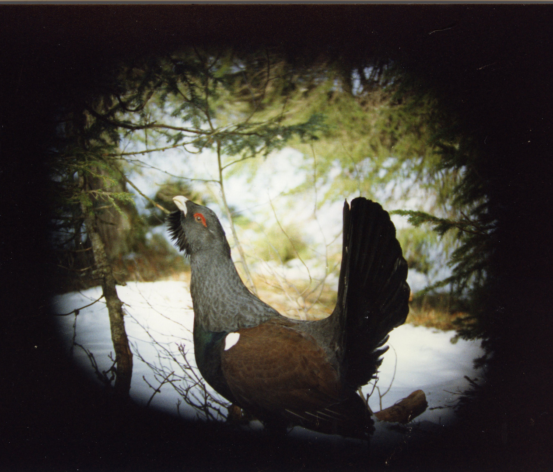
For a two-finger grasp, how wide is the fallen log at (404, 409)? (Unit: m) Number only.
0.07
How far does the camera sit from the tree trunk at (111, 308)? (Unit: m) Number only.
1.62
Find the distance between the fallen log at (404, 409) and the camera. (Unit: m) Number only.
1.59
